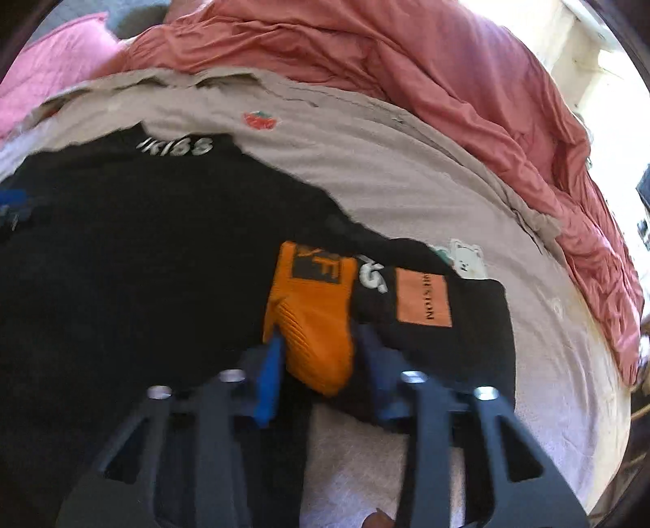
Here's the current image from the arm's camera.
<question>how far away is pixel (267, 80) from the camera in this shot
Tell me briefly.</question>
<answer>Maybe 33.7 cm.</answer>
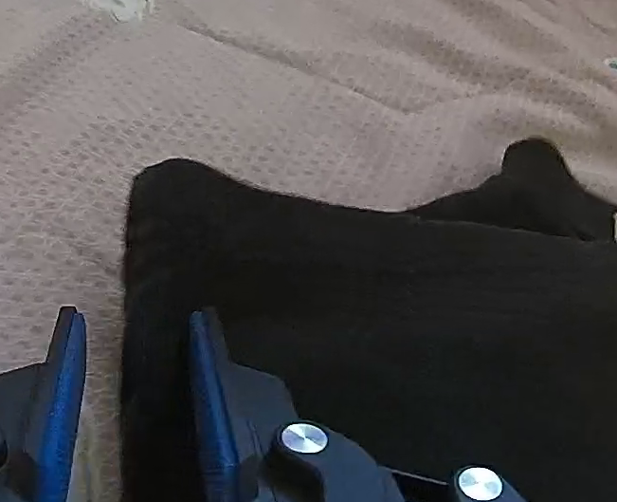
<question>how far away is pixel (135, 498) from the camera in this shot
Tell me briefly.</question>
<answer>Maybe 10.5 cm.</answer>
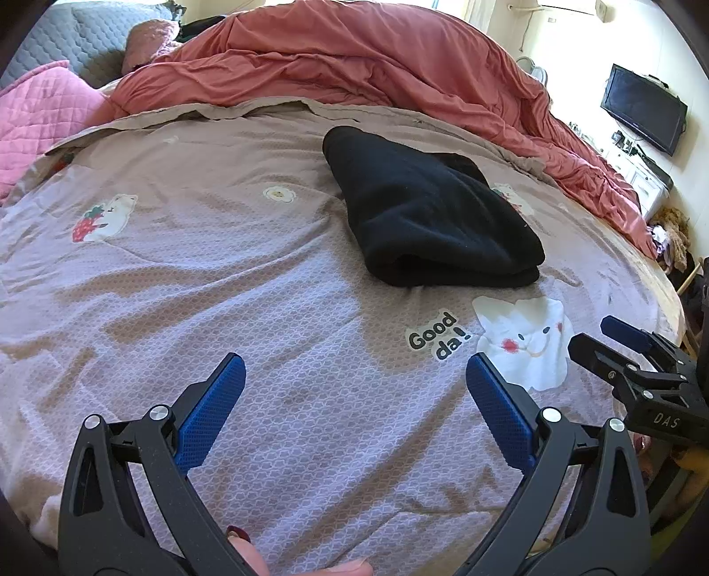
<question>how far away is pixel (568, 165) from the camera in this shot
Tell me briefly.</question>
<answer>Maybe 58.9 cm.</answer>
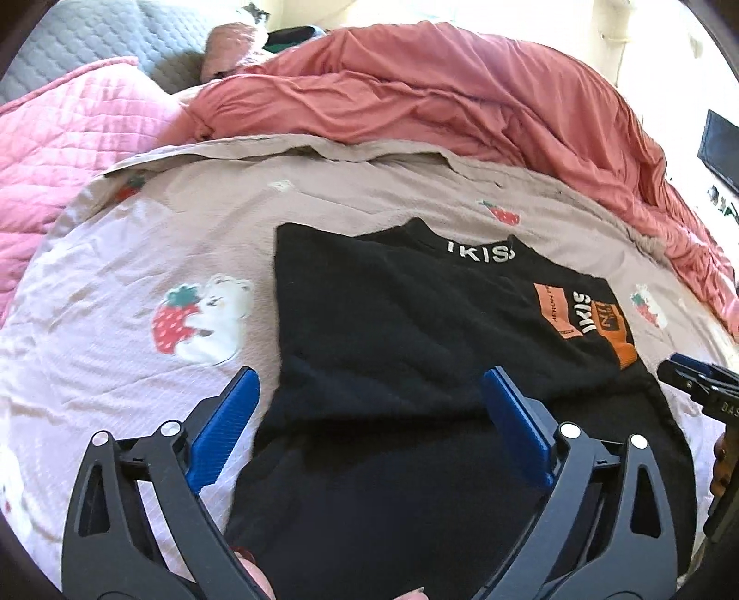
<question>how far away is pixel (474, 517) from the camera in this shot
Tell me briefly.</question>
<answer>Maybe 10.9 cm.</answer>
